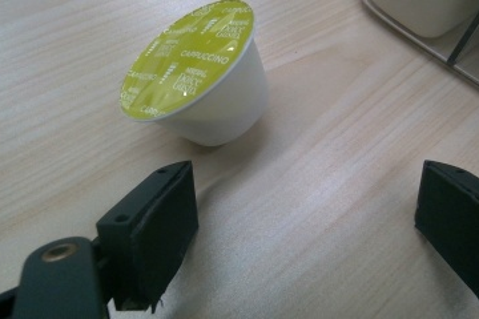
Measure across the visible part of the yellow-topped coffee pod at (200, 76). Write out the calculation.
True span ≈ 5.1 cm
Opposite edges: (121, 91), (261, 65)
Span in pixels = √((261 - 121)² + (91 - 65)²) = 142 px
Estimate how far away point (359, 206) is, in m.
0.108
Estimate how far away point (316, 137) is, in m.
0.123
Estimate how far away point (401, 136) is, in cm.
12.4
